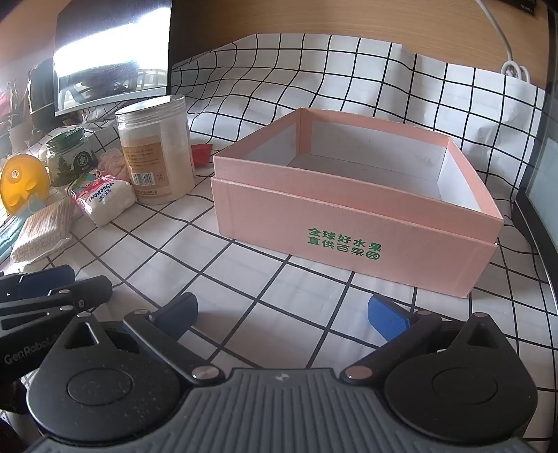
The picture puts the surface at (269, 112) at a depth of 36 cm.
The extra depth of the surface at (448, 92) over the surface at (227, 332) is 12 cm.
Judging by eye, the surface at (294, 276) is 18 cm from the camera.
The distance from the camera to the surface at (189, 245) is 20 cm.
